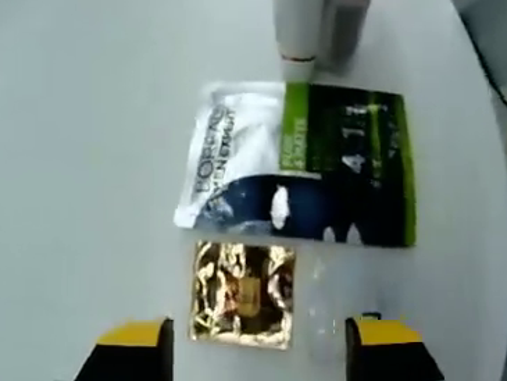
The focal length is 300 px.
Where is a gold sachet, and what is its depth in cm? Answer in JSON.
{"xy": [242, 287], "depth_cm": 17.6}
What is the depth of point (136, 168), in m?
0.207
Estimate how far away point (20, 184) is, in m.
0.217
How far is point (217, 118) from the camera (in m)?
0.212
